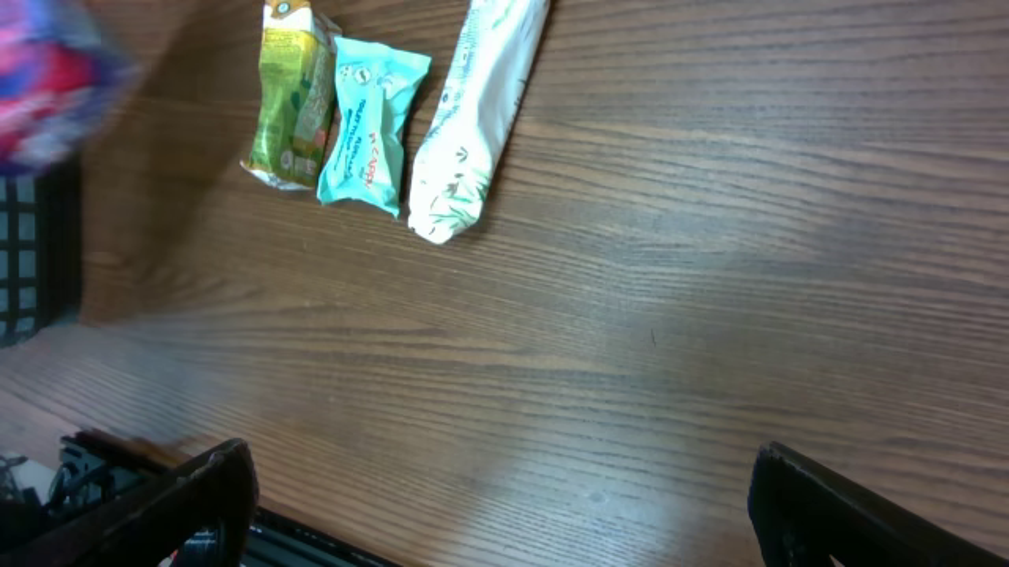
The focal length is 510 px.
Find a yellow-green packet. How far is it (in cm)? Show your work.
Location: (300, 32)
Edges: (261, 90), (333, 100)
Size in the image = sqrt((333 - 261)^2 + (100 - 90)^2) = 73 px
Physical size ≈ 5.2 cm
Distance from the camera = focal length * physical size / size in the image = 510 * 5.2 / 73 = 36.3 cm
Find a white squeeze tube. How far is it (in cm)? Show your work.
Location: (502, 29)
Edges: (440, 103), (510, 128)
Size in the image = sqrt((510 - 440)^2 + (128 - 103)^2) = 74 px
Physical size ≈ 5.1 cm
Distance from the camera = focal length * physical size / size in the image = 510 * 5.1 / 74 = 35.1 cm
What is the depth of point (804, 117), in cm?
30.7
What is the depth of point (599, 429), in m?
0.359
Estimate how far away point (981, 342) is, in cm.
28.3
